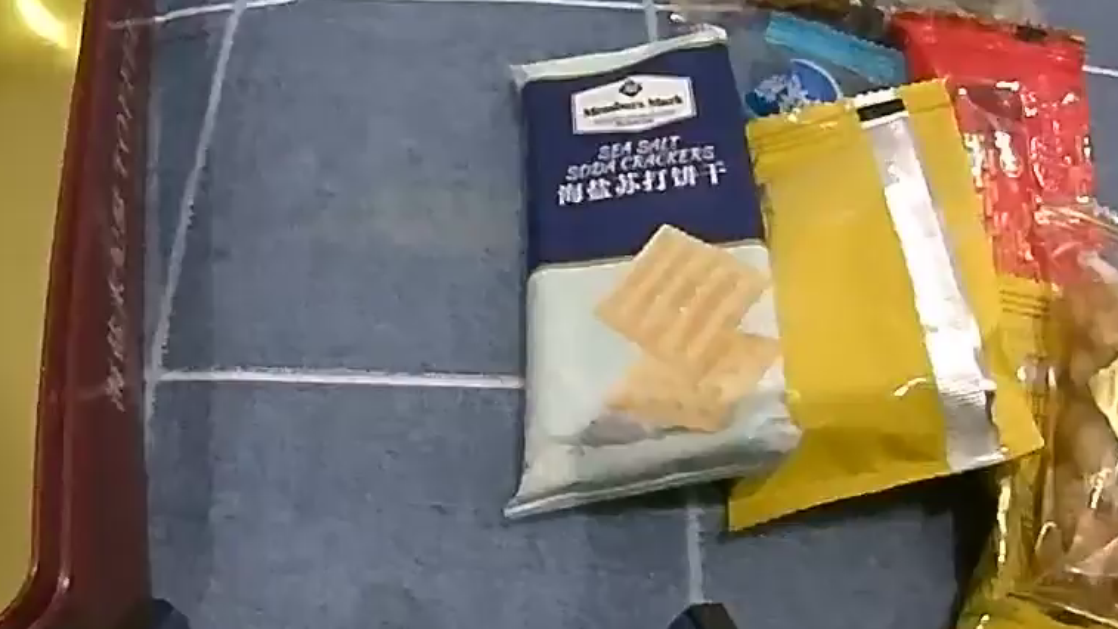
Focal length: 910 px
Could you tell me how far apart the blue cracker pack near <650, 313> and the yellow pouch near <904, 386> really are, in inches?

2

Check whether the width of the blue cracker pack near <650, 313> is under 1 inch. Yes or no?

No.

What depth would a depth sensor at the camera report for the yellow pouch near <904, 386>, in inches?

7

